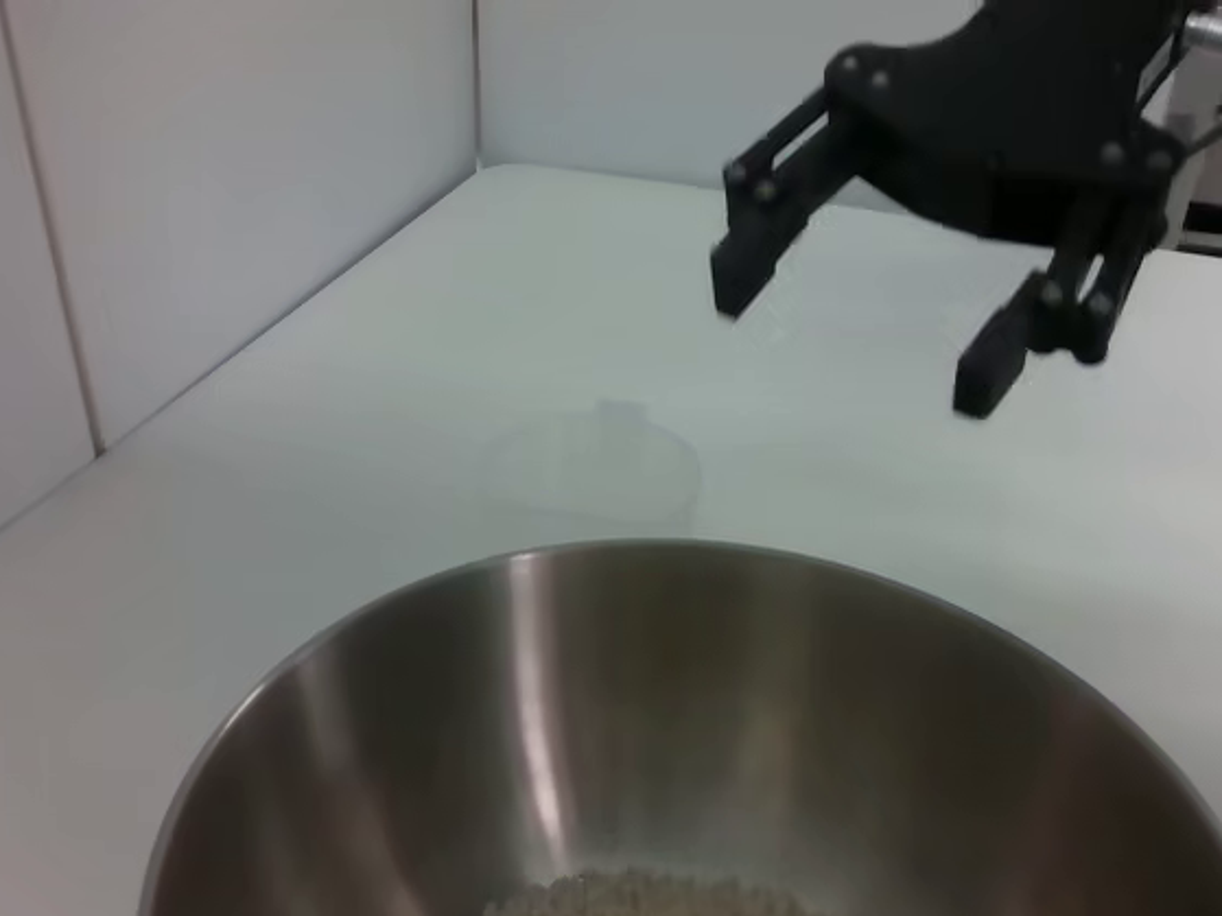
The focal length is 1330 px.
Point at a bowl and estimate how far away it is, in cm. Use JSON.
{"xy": [698, 724], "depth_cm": 37.8}
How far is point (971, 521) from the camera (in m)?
0.522
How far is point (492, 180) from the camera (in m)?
0.832
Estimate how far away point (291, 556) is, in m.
0.512
